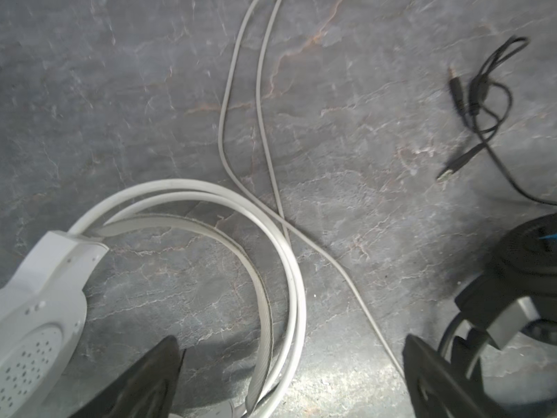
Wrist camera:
measured depth of the point at (30, 273)	0.156 m
the point at (296, 25) camera depth	0.221 m
real distance the point at (296, 25) to the point at (291, 400)	0.318 m
the point at (320, 203) distance from lens	0.211 m
camera depth of the point at (415, 82)	0.219 m
camera range to the point at (394, 324)	0.205 m
the point at (550, 206) depth (from camera)	0.214 m
the point at (291, 400) z distance from camera	0.200 m
